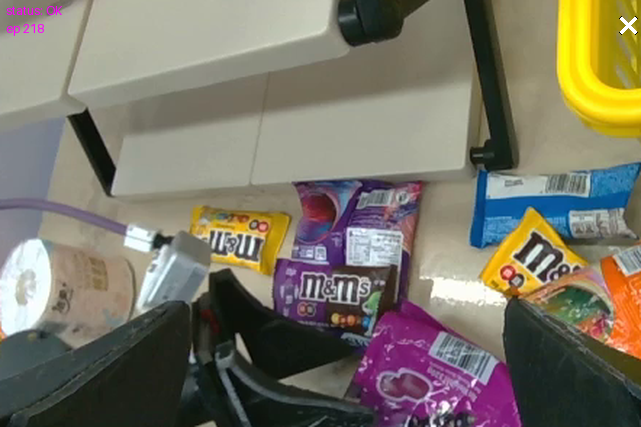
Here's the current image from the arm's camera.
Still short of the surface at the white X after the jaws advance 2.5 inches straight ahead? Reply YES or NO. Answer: YES
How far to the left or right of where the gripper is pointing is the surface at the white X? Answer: For the surface at the white X: 4.9 inches right.
